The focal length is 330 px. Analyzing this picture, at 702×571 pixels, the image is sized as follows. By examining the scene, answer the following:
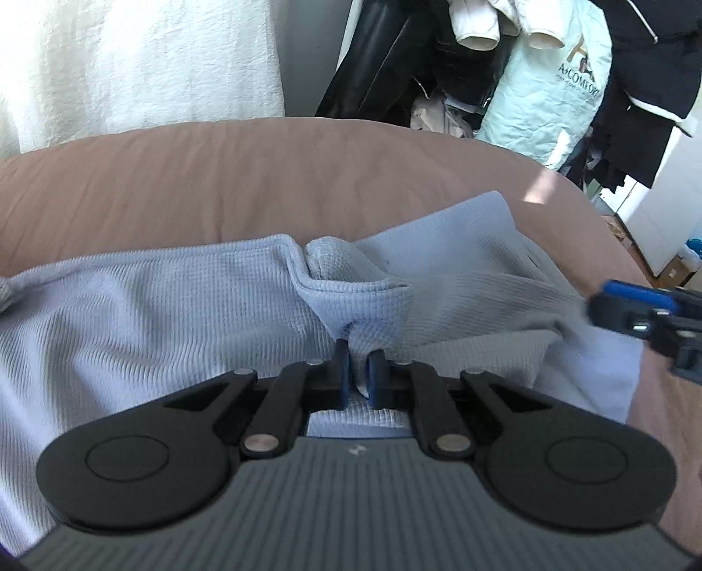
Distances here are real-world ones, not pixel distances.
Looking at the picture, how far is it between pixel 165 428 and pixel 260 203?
196mm

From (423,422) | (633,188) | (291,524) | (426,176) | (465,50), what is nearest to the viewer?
(291,524)

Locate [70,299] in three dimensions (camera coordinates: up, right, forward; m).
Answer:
(-0.011, -0.167, 0.142)

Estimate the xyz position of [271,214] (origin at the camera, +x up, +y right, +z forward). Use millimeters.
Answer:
(47, -59, 228)

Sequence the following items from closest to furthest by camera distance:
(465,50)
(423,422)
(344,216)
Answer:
(423,422), (344,216), (465,50)

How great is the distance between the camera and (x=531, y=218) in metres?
0.33

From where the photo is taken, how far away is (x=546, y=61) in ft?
1.77

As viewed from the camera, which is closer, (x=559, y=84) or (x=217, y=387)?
(x=217, y=387)

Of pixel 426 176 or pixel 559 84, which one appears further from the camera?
pixel 559 84

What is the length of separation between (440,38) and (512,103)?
23.5cm

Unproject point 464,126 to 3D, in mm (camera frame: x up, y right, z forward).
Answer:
(383, 272, 734)

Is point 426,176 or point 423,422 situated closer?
point 423,422

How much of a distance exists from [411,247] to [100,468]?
0.707 ft

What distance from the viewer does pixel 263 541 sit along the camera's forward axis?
3.9cm

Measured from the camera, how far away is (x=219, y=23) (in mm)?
351

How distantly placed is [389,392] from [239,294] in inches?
4.37

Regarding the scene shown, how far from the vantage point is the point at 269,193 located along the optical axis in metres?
0.24

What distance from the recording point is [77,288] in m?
0.15

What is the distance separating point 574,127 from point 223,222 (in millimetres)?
917

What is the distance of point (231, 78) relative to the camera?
1.366 ft

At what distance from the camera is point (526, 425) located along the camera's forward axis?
64mm

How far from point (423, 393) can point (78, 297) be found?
19.1cm

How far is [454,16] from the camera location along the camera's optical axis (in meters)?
0.43
